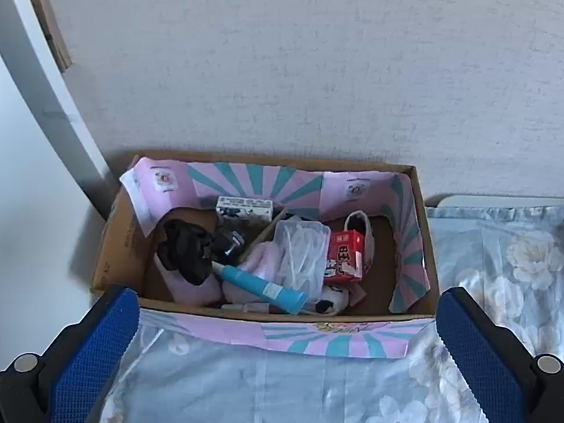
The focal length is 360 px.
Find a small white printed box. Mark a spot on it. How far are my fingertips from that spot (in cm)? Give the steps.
Where the fingertips would meet: at (286, 304), depth: about 13.1 cm
Small white printed box: at (243, 208), depth: about 41.1 cm
Forward = object depth - fingertip depth = 41.1 - 13.1 = 28.0 cm
Right of the fingertips: about -5.0 cm
Down from the fingertips: about -3.8 cm
Straight-line distance = sqrt(forward^2 + right^2 + down^2) = sqrt(28.0^2 + (-5.0)^2 + (-3.8)^2) = 28.7 cm
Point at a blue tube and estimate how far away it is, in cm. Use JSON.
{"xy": [257, 287], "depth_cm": 33.5}
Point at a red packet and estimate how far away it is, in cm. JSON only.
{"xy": [342, 257], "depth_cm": 36.4}
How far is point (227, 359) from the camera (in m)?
0.368
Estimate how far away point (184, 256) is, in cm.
35.8
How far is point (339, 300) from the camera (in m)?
0.359
